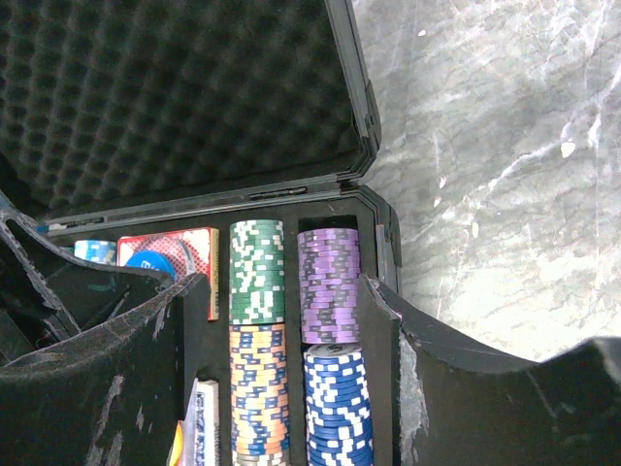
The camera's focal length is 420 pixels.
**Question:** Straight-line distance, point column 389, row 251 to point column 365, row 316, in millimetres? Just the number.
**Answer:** 144

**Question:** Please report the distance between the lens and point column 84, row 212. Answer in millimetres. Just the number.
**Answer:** 356

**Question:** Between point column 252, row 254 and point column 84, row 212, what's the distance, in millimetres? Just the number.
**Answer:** 181

